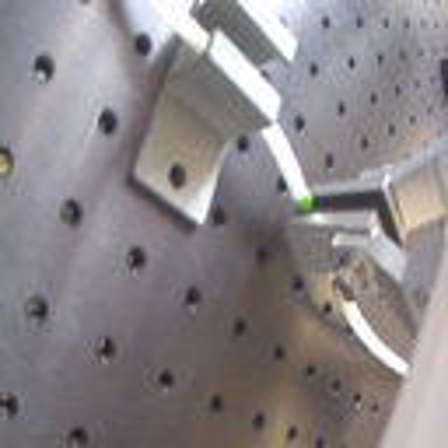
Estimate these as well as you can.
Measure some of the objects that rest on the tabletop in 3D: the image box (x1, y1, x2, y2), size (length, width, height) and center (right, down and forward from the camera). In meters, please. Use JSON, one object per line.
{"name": "metal angle bracket", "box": [133, 28, 280, 224], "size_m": [0.039, 0.030, 0.029], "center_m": [-0.006, -0.022, 0.119]}

